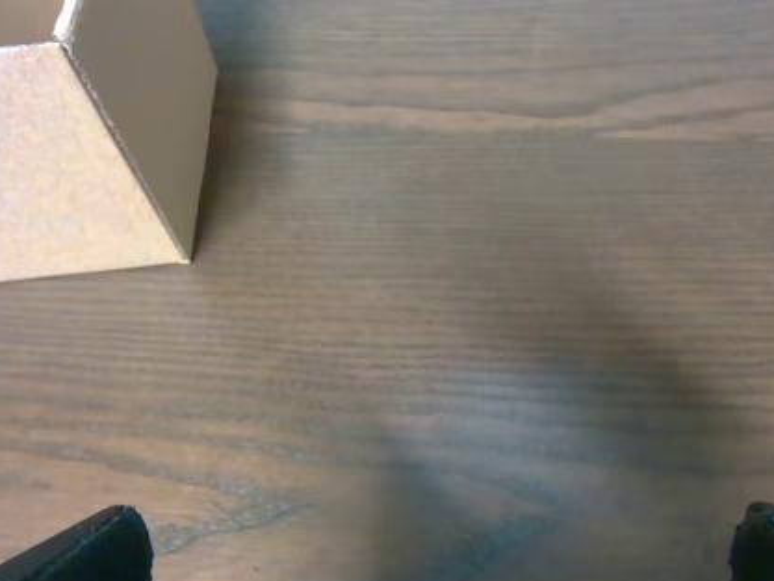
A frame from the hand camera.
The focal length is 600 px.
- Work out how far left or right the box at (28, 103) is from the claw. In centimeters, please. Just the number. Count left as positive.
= 12.3
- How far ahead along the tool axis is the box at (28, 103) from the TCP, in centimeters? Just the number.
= 11.9
